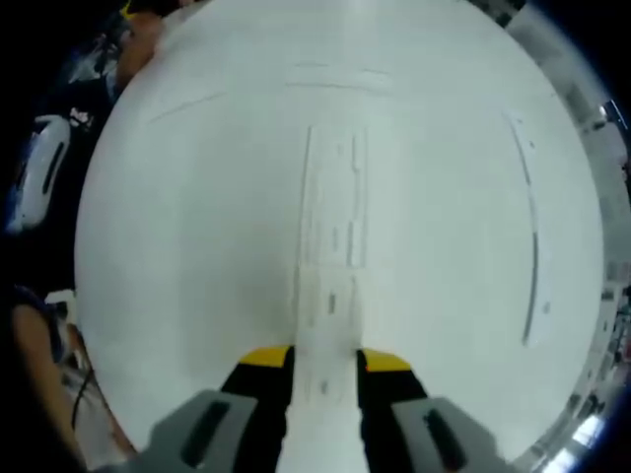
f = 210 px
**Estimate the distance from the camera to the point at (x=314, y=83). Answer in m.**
0.124

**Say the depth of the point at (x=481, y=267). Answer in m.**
0.121

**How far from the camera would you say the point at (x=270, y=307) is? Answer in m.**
0.119

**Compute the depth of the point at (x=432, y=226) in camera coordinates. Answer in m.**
0.121

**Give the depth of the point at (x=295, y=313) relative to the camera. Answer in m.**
0.119

